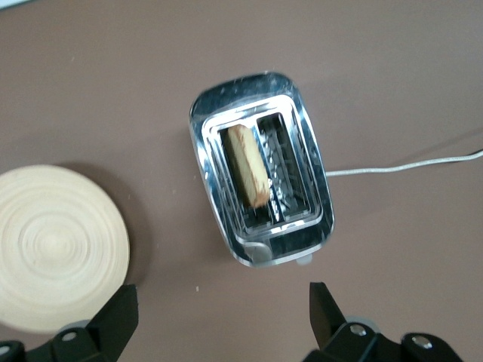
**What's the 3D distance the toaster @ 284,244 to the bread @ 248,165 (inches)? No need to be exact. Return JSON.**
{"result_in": 5}

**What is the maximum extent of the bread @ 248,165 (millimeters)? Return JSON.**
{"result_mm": 108}

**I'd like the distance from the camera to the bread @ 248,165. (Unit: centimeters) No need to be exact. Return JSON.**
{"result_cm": 37}

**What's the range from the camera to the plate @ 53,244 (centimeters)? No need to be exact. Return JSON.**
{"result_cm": 55}

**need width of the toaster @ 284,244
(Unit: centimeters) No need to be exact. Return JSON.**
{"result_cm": 16}

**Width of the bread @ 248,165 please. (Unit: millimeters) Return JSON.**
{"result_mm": 35}

